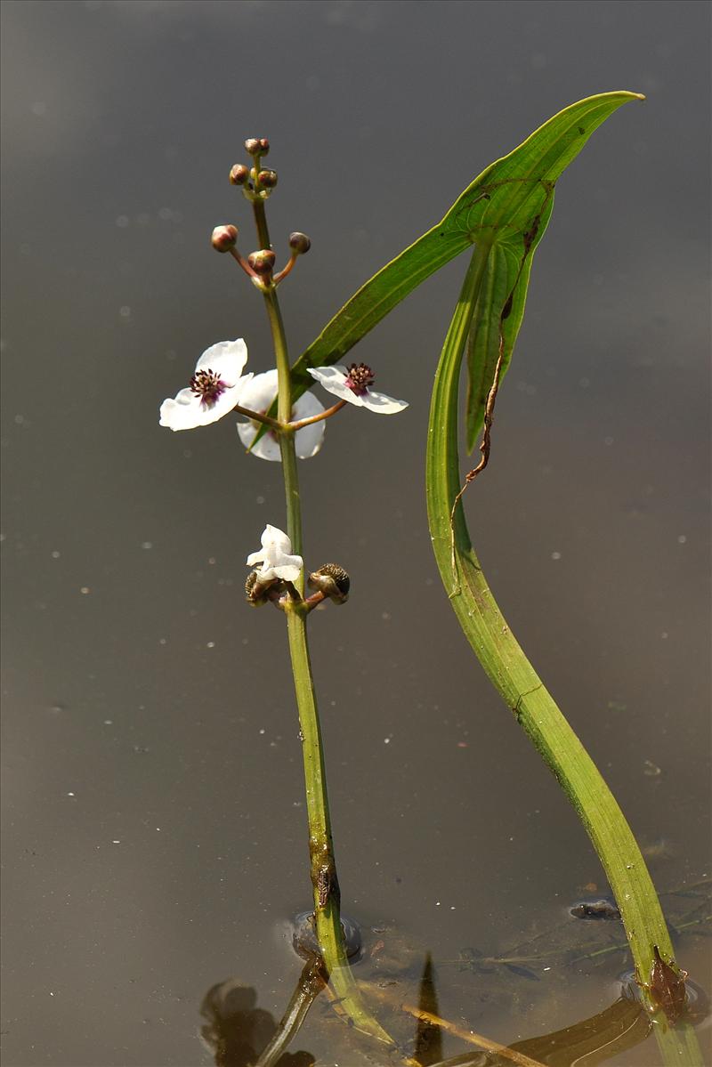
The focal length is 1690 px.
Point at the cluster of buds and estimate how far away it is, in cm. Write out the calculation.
Position in the image: (256, 194)
Edge pixels: (247, 138), (266, 290)
Apparent size = √((266 − 247)² + (290 − 138)²) = 153 px
True size ≈ 3.3 cm
Depth = focal length × true size ÷ apparent size = 1690 × 3.3 ÷ 153 = 36.5 cm
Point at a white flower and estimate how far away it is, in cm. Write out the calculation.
Position in the image: (356, 387)
Edge pixels: (308, 367), (401, 410)
Apparent size = √((401 − 308)² + (410 − 367)²) = 102 px
True size ≈ 2.3 cm
Depth = focal length × true size ÷ apparent size = 1690 × 2.3 ÷ 102 = 38.1 cm
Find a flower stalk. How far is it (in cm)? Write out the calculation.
Position in the image: (304, 700)
Edge pixels: (260, 201), (356, 1027)
Apparent size = √((356 − 260)² + (1027 − 201)²) = 832 px
True size ≈ 18.4 cm
Depth = focal length × true size ÷ apparent size = 1690 × 18.4 ÷ 832 = 37.4 cm
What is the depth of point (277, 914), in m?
0.41
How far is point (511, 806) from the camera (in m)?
0.45
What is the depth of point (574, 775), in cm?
37.2
